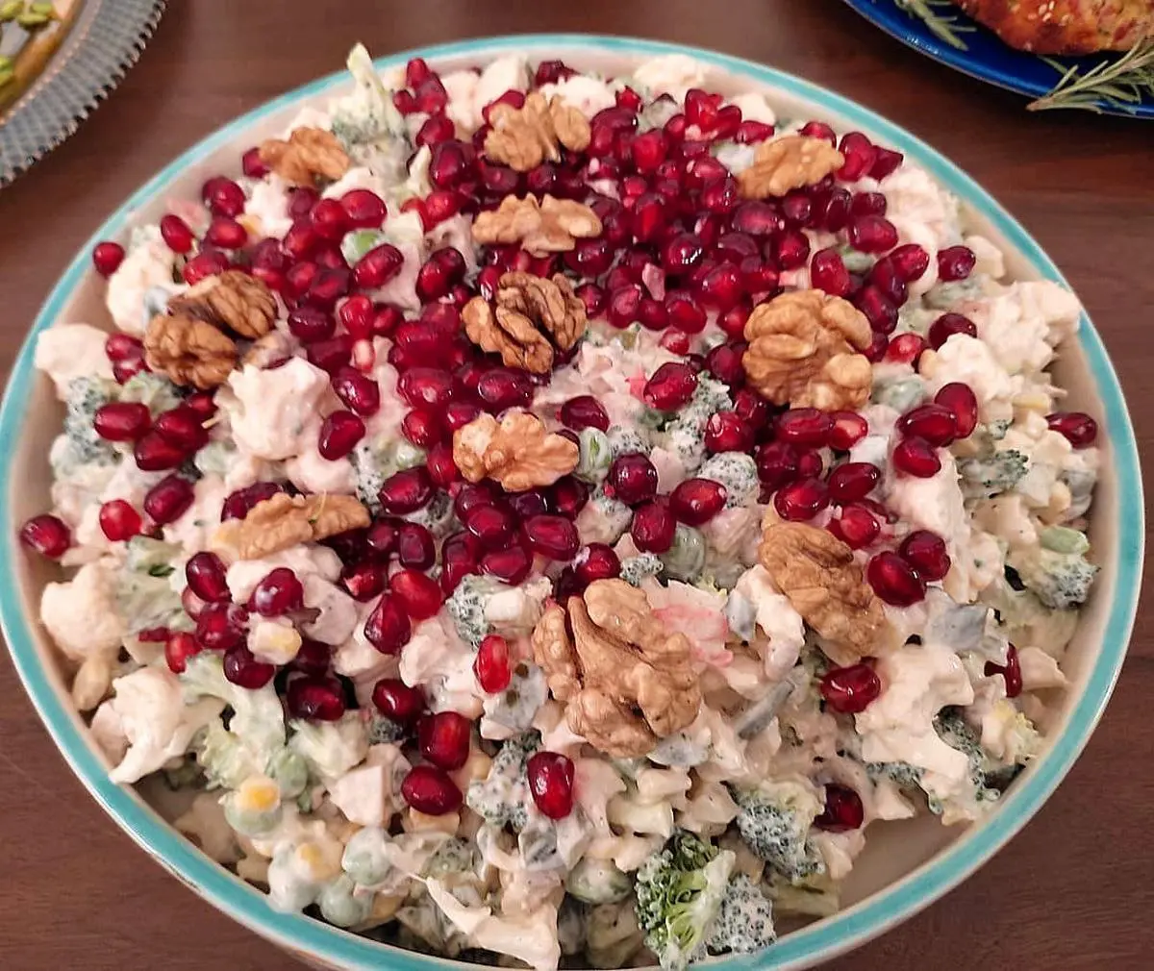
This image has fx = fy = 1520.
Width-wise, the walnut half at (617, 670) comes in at 29 millimetres.
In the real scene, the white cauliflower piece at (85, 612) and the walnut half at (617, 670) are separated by 106 millimetres, point to point.
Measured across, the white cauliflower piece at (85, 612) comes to 16 millimetres.
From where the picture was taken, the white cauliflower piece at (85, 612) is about 292 millimetres away.
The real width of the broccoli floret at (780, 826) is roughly 16 millimetres.
